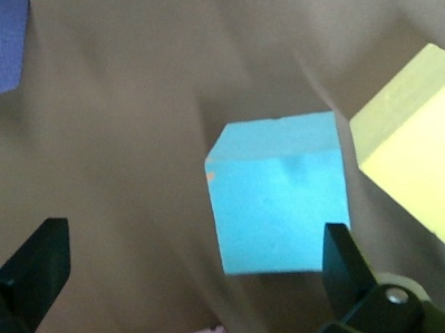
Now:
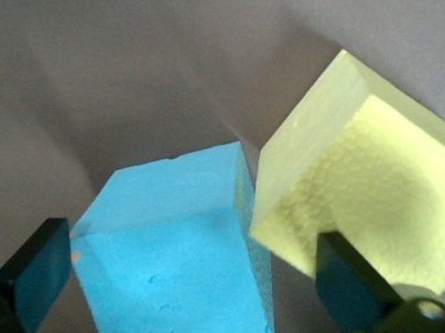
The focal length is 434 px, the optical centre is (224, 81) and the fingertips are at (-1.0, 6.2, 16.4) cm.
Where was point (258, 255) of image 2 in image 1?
[352, 189]
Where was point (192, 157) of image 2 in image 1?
[294, 119]
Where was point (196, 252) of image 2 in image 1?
[304, 181]
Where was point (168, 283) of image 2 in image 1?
[279, 203]
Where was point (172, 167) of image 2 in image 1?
[278, 124]
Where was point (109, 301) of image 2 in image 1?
[232, 211]
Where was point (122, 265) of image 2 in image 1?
[246, 185]
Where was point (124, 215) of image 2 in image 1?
[248, 151]
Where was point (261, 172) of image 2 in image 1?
[357, 130]
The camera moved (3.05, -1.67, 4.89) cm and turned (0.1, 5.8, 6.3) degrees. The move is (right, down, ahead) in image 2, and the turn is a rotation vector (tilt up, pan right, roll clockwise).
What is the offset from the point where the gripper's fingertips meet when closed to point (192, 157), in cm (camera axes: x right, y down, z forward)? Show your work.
Same point in image 1: (294, 119)
Lens distortion: small
Corrected for the turn = (294, 119) rotated by (-0.1, -5.8, -6.3) degrees = (253, 114)
Shift in x = 253 - 192 = 61 px
Pixels from centre = 253 - 224 = 29 px
Depth = (focal length * move right - pixels from centre * move ahead) / shift = (434 * 3.05 - 29 * 4.89) / 61 = (1323.7 - 141.81) / 61 = 1181.89 / 61 = 19.4 cm
Right of the camera = (x - centre x) * depth / focal length = (192 - 224) * 19.4 / 434 = -1.4 cm
Down from the camera = (y - centre y) * depth / focal length = (157 - 81) * 19.4 / 434 = 3.4 cm
Offset = (right, down, depth) - fingertips = (-1.4, 3.4, 19.4) - (-1.0, 6.2, 16.4) = (-0.4, -2.8, 3.0) cm
If I closed now, would that point be between the fingertips? no
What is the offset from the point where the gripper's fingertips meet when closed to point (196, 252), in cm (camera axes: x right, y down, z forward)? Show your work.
Same point in image 1: (304, 181)
Lens distortion: small
Corrected for the turn = (304, 181) rotated by (-0.1, -5.8, -6.3) degrees = (270, 173)
Shift in y = 173 - 252 = -79 px
Pixels from centre = 173 - 81 = 92 px
Depth = (focal length * move down - pixels from centre * move ahead) / shift = (434 * (-1.67) - 92 * 4.89) / (-79) = (-724.78 - 449.88) / (-79) = -1174.66 / (-79) = 14.9 cm
Right of the camera = (x - centre x) * depth / focal length = (196 - 224) * 14.9 / 434 = -1.0 cm
Down from the camera = (y - centre y) * depth / focal length = (252 - 81) * 14.9 / 434 = 5.9 cm
Offset = (right, down, depth) - fingertips = (-1.0, 5.9, 14.9) - (-1.0, 6.2, 16.4) = (0.0, -0.3, -1.5) cm
If I closed now, would that point be between the fingertips? yes
